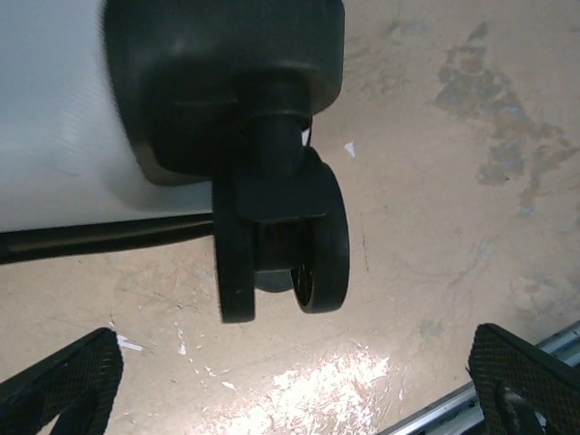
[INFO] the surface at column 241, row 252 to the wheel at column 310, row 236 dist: 1 inch
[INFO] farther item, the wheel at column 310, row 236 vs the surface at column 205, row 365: the surface at column 205, row 365
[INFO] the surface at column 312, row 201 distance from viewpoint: 4 inches
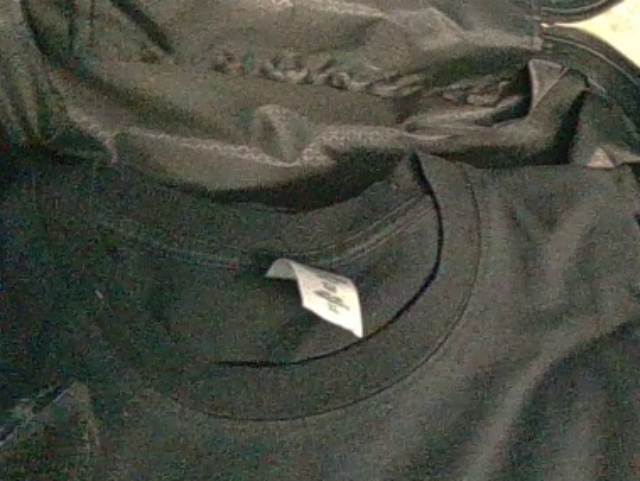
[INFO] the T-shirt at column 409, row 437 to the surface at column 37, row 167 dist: 7 inches
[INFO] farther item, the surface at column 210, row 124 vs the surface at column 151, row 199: the surface at column 210, row 124
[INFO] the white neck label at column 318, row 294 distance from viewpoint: 10 inches
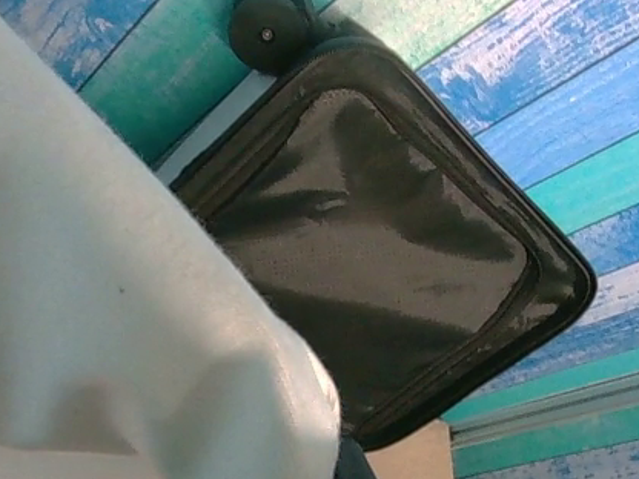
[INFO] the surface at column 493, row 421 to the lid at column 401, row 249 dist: 24 inches
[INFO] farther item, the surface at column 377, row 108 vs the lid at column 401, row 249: the lid at column 401, row 249
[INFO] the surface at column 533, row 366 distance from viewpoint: 35 inches
